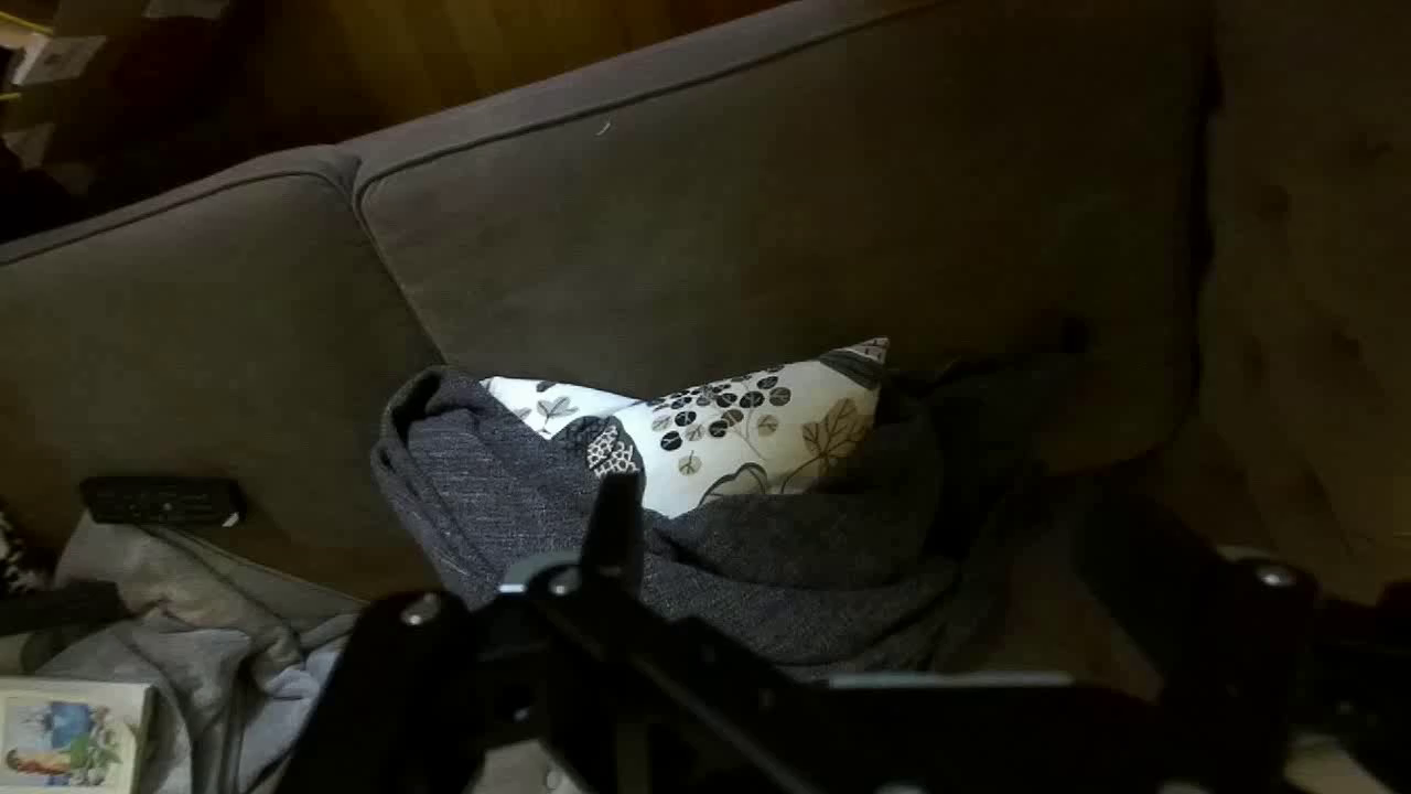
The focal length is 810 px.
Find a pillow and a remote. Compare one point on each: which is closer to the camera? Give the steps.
Pillow: pixel (746, 433), depth ≈ 76.9 cm
Remote: pixel (125, 500), depth ≈ 90.2 cm
Depths: 76.9 < 90.2
Answer: pillow
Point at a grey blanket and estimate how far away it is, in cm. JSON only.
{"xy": [810, 571], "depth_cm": 73.1}
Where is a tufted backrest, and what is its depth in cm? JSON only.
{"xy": [1305, 301], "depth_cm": 65.4}
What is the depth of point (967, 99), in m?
0.715
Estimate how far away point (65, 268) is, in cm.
81.6
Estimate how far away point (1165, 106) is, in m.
0.724
